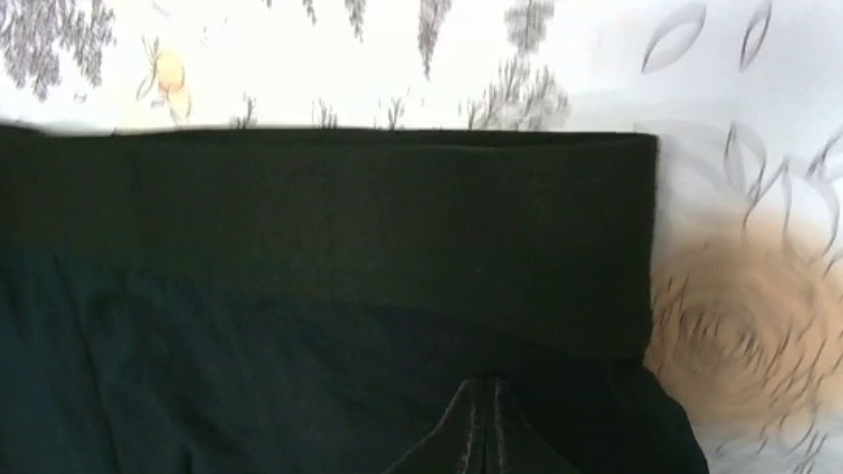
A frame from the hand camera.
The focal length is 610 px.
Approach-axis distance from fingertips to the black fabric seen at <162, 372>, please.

1.3 inches

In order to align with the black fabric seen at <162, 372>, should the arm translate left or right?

Left

